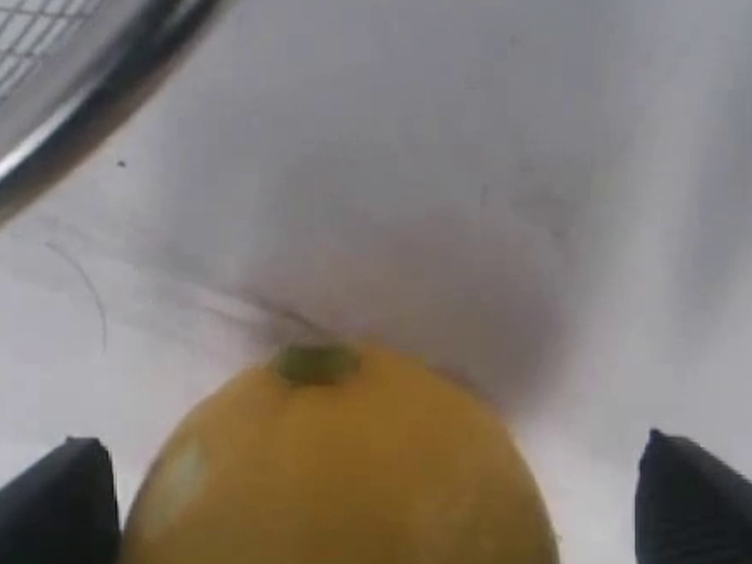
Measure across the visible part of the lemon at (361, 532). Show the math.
Actual size ≈ 5.3 cm
Opposite edges: (124, 532), (553, 532)
Apparent size = 553 − 124 = 429 px
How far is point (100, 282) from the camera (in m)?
0.138
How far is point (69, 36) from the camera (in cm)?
6.5
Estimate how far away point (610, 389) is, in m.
0.137
